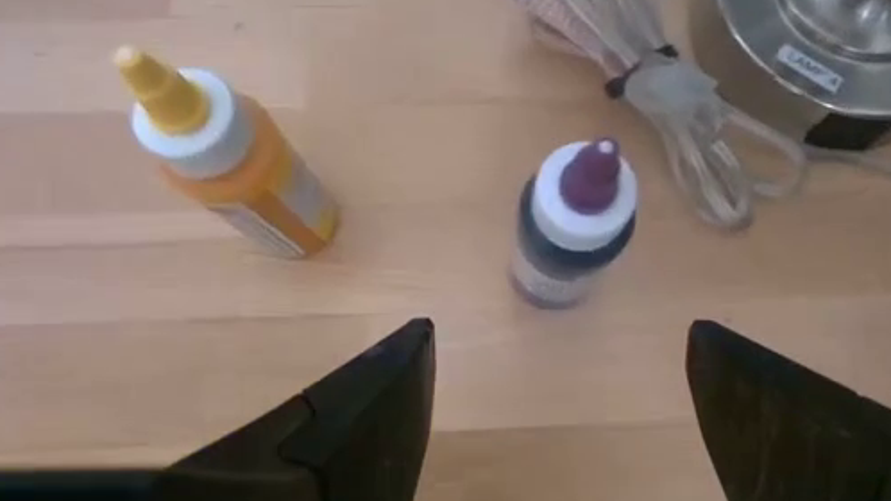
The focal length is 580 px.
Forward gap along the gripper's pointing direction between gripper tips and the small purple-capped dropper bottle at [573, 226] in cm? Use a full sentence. The remaining forward travel before the fingers are even with the small purple-capped dropper bottle at [573, 226] is 4.7cm.
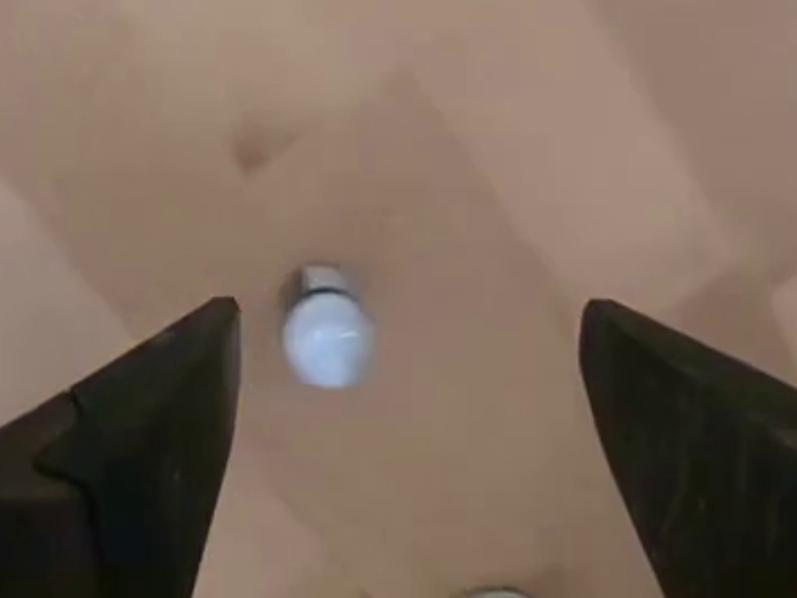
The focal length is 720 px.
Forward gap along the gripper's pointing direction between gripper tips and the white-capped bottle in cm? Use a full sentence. The remaining forward travel before the fingers are even with the white-capped bottle is 3.1cm.
